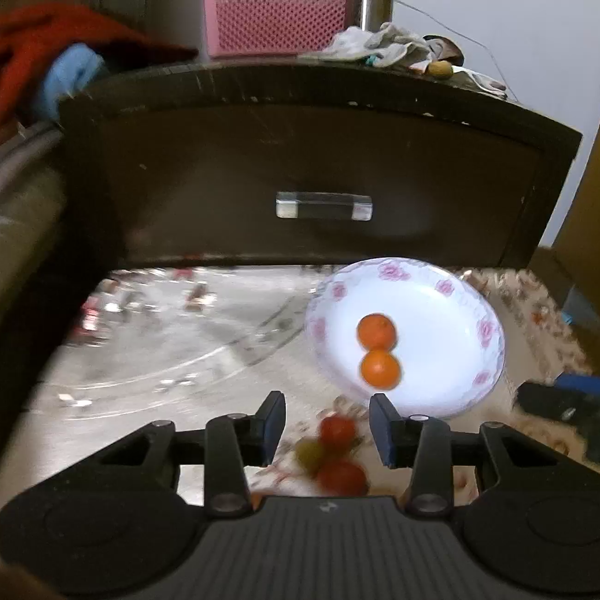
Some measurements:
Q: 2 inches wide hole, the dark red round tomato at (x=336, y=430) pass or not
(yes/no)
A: yes
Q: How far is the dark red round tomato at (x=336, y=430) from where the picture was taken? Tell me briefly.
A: Estimated at 9.3 inches.
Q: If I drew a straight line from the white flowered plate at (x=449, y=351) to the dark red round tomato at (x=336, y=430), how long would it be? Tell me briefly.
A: ~5.5 inches
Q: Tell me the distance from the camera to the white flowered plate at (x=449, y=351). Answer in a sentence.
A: The camera is 12.1 inches from the white flowered plate at (x=449, y=351).
